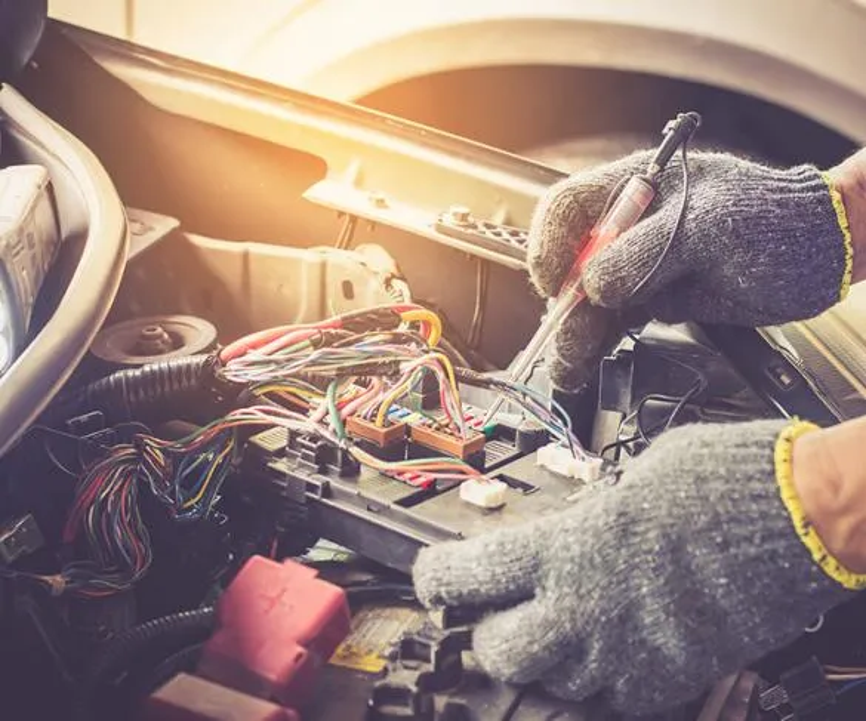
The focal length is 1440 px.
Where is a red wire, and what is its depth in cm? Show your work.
Position in the image: (290, 329)
Endpoints: (219, 353), (422, 307)
Apparent size = sqrt((422 - 219)^2 + (353 - 307)^2) = 208 px
Real size ≈ 11.9 cm
Distance = focal length * real size / apparent size = 1440 * 11.9 / 208 = 82.4 cm
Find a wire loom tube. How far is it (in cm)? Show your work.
Position in the image: (136, 390)
Endpoints: (46, 415), (210, 369)
Apparent size = sqrt((210 - 46)^2 + (415 - 369)^2) = 170 px
Real size ≈ 9.4 cm
Distance = focal length * real size / apparent size = 1440 * 9.4 / 170 = 79.6 cm
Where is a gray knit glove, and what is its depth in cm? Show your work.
Position in the image: (644, 575)
Endpoints: (425, 604), (795, 533)
Apparent size = sqrt((795 - 425)^2 + (604 - 533)^2) = 377 px
Real size ≈ 16.7 cm
Distance = focal length * real size / apparent size = 1440 * 16.7 / 377 = 63.8 cm
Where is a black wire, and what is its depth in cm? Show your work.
Position in the image: (675, 225)
Endpoints: (631, 298), (687, 138)
Apparent size = sqrt((687 - 631)^2 + (298 - 138)^2) = 170 px
Real size ≈ 9.5 cm
Distance = focal length * real size / apparent size = 1440 * 9.5 / 170 = 80.5 cm
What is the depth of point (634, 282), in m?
0.797
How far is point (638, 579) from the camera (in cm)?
63.3
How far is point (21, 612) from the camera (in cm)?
69.6
